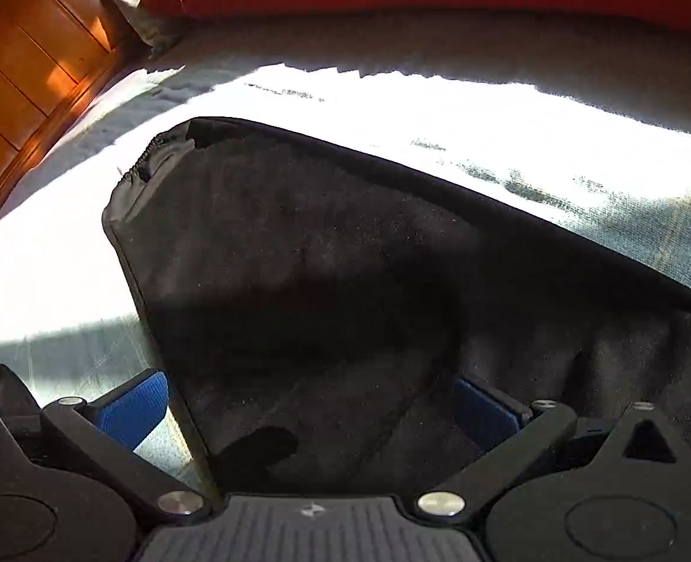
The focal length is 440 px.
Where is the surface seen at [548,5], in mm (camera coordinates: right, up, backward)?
(184, 239, -305)

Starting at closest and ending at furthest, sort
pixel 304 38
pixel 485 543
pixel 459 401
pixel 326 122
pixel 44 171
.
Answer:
pixel 485 543, pixel 459 401, pixel 326 122, pixel 304 38, pixel 44 171

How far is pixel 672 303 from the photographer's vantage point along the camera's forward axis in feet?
0.556

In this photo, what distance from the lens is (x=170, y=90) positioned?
67.5 cm

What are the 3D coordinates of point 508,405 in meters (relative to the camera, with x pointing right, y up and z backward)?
(0.041, -0.031, -0.103)

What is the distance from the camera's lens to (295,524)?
0.055 m

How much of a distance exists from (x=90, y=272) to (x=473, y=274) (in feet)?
1.396

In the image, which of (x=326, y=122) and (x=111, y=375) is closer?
(x=111, y=375)

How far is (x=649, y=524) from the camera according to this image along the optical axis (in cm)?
4.6

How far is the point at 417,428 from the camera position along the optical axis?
207mm

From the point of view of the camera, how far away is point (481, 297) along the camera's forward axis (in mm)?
228

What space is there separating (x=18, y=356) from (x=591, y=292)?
0.602 m

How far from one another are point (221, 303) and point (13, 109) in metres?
1.089

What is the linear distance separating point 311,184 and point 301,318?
12.3cm

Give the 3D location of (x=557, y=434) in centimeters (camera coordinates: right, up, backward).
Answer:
(4.3, -3.1, -7.8)

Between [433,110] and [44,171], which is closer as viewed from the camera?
[433,110]

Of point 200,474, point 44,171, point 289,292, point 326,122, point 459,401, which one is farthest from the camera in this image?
point 44,171

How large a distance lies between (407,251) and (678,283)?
160 millimetres

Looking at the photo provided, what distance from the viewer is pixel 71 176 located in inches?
27.27

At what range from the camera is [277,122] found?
430 mm

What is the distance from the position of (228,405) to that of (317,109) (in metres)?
0.289

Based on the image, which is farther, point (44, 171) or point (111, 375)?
point (44, 171)

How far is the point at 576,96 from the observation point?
0.271 m
